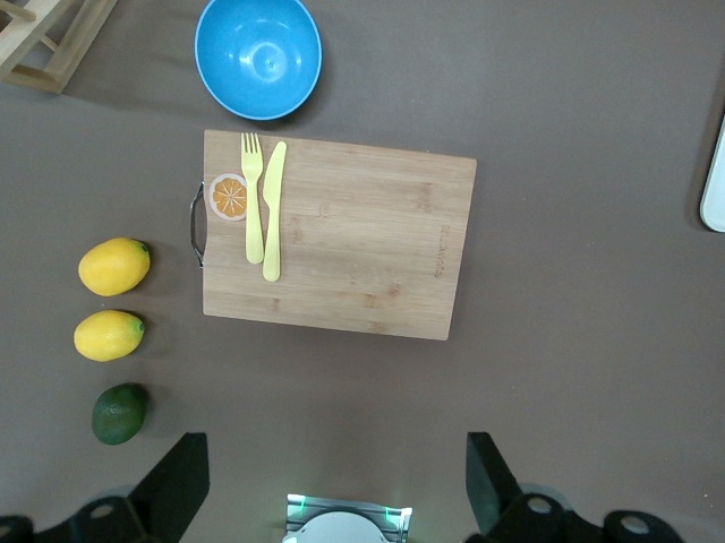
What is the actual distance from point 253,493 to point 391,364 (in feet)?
0.987

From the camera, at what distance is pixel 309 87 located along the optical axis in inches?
18.64

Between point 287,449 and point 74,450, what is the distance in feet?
1.043

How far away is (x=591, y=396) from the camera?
2.034 ft

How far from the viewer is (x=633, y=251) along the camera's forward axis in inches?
22.26

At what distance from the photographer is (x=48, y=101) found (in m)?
0.519

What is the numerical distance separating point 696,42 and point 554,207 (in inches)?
9.25

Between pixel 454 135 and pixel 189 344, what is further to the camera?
pixel 189 344

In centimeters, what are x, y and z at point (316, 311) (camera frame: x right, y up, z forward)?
(-6.5, -4.6, 57.7)

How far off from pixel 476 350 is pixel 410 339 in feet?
0.302

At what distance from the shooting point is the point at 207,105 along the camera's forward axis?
0.520 m

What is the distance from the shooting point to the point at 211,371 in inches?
24.04

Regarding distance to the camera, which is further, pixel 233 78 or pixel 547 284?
pixel 547 284

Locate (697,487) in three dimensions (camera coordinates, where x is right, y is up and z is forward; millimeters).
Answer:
(500, -318, 658)

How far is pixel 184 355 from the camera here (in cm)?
60.4

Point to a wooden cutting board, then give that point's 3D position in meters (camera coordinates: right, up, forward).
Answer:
(340,238), at (-0.032, 0.048, 0.554)

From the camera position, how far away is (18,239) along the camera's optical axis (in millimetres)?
563

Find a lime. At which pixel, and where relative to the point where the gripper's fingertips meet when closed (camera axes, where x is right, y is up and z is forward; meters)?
(119,413), offset (-0.313, -0.118, 0.407)
